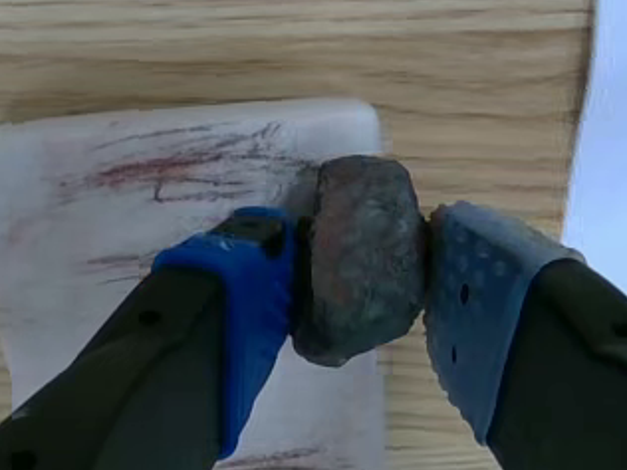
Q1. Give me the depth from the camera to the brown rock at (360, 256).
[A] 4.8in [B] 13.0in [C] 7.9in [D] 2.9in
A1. A

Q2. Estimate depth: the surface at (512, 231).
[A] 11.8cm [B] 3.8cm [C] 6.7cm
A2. A

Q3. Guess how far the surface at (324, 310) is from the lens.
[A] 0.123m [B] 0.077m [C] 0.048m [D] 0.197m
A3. A

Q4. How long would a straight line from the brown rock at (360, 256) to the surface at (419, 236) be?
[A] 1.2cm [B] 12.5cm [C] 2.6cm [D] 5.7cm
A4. A

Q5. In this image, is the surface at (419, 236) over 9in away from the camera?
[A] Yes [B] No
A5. B

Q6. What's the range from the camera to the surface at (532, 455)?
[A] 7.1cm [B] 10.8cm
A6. B

